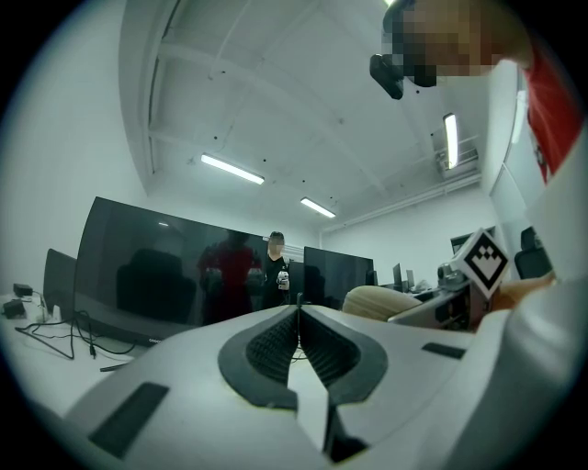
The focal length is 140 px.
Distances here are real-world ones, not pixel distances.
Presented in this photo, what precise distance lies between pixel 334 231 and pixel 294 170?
8.082 feet

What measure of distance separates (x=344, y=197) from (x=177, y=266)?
13.440 feet

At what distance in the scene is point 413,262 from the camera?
2635mm

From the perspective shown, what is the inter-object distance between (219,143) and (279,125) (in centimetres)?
128.9

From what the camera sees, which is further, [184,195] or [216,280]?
[184,195]

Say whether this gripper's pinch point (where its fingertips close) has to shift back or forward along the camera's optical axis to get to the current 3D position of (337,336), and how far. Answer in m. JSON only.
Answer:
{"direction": "back", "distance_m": 0.044}

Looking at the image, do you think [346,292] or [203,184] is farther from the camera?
[203,184]

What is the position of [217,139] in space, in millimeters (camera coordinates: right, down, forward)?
(-1528, -1884, 2193)

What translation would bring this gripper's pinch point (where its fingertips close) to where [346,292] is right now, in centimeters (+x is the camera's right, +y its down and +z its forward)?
(26.3, 25.0, 56.1)

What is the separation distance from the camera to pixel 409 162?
7.899ft

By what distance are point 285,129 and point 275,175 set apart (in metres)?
1.178

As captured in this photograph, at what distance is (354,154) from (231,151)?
8.344 feet

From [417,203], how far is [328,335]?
418.7cm

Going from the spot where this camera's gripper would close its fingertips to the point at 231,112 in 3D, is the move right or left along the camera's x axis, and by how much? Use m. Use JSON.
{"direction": "left", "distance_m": 1.066}

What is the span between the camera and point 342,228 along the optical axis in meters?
4.354

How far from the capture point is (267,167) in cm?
293.6

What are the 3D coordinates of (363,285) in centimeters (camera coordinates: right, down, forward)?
(42.0, 31.1, 77.6)

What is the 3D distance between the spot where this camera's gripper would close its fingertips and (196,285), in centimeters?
37.5

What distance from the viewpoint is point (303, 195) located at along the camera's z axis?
3775 mm

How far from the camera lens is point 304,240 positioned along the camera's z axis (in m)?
4.526

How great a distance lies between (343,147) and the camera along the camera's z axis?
235.6 centimetres

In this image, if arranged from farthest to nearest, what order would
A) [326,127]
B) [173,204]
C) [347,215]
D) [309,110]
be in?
[347,215]
[173,204]
[326,127]
[309,110]

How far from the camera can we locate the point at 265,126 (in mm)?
2043

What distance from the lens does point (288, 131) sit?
2156mm

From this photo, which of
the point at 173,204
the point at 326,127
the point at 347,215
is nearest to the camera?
the point at 326,127

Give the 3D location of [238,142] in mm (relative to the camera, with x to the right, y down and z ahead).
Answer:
(-1115, -1815, 2323)

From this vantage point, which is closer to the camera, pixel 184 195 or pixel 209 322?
pixel 209 322
